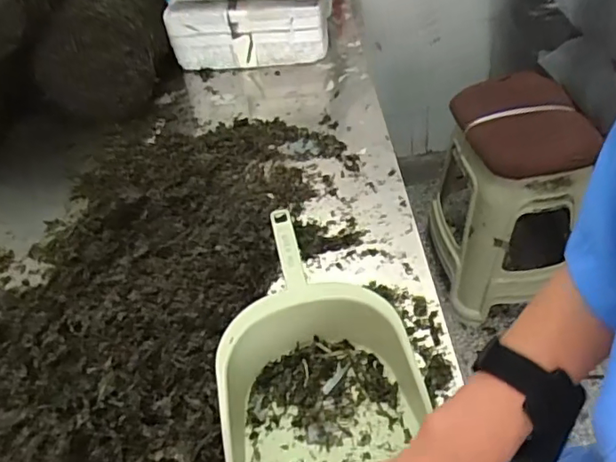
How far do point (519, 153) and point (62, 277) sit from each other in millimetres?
961

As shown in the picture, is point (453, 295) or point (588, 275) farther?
point (453, 295)

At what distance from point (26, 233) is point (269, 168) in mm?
412

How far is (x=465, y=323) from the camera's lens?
1522 mm

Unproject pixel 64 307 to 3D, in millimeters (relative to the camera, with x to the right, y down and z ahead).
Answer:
(-328, 104, 759)

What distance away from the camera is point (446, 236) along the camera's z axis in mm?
1616

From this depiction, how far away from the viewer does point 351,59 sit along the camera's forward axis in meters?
1.247

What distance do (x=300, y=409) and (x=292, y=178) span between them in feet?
1.394

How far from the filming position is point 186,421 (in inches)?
25.21

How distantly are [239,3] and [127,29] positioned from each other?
0.797 feet

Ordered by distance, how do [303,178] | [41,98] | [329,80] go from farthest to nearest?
[329,80], [41,98], [303,178]

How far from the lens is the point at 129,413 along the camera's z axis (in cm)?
64.2

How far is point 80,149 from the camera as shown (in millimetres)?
1045

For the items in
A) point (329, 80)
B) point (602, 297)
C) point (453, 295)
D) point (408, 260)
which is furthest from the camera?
point (453, 295)

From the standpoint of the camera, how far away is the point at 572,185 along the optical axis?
121.1 cm

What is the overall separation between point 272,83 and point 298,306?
0.732 meters

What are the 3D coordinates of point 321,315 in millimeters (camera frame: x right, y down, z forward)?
(16, 102, 658)

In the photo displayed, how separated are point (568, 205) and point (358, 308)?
831 mm

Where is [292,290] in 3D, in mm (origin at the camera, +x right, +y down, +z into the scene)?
(-18, 70, 642)

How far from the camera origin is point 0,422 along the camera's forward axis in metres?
0.661

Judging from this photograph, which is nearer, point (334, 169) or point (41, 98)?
point (334, 169)

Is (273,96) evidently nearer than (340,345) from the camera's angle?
No

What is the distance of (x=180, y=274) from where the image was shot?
772mm
